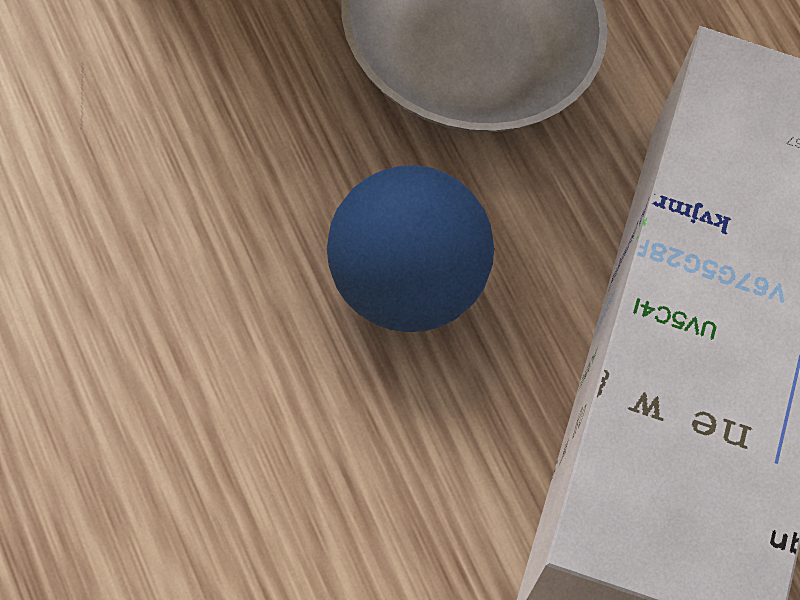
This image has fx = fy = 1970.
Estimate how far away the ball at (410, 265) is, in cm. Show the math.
Actual size ≈ 5.5 cm
Edges: (410, 165), (410, 331)
Size in the image = 331 - 165 = 166 px
Distance from the camera = focal length * actual size / size in the image = 1970 * 5.5 / 166 = 65.3 cm
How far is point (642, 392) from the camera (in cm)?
61.0
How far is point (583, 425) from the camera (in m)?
0.61
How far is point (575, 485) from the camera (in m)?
0.59
